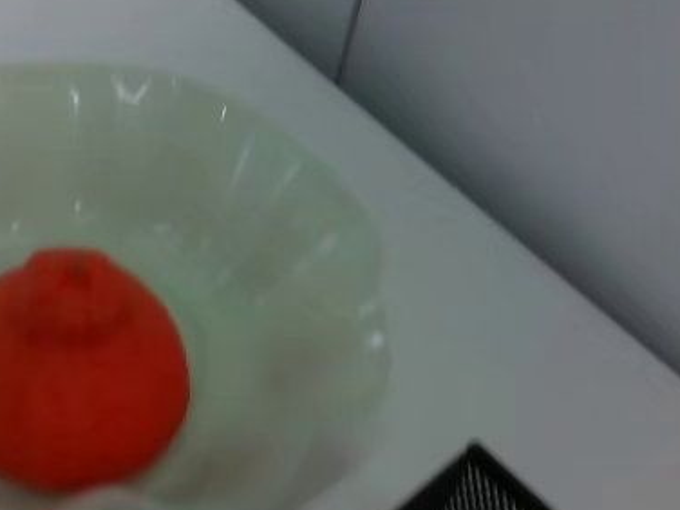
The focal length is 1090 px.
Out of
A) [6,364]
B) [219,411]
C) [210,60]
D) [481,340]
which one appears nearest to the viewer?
[6,364]

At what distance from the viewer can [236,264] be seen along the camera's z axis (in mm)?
452

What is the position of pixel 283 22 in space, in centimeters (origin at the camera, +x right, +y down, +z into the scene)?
(-3.2, -13.0, 61.5)

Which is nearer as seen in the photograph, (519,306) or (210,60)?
(519,306)

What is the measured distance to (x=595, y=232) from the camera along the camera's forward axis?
1.713ft

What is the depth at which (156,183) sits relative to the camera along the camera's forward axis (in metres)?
0.463

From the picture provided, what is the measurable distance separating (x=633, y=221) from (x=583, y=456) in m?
0.117

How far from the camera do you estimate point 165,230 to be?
462 millimetres

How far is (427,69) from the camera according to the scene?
0.554 meters

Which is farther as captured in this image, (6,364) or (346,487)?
(346,487)

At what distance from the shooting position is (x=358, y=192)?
526 millimetres

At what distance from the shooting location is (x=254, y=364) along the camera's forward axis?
42.2 cm

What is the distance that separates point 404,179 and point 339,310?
0.139 meters

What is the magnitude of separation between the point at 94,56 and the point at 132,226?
0.133 meters

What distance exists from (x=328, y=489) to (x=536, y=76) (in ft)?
0.713

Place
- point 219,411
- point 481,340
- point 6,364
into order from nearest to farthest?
point 6,364 → point 219,411 → point 481,340

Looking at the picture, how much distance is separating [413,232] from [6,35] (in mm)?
229

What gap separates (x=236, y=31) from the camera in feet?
1.951

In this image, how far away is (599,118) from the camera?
1.615ft

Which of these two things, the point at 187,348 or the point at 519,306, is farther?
the point at 519,306

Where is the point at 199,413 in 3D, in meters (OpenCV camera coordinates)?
(-0.053, 0.060, 0.410)

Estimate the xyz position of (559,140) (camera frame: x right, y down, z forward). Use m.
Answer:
(0.101, -0.053, 0.514)

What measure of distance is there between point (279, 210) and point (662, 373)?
0.187 m
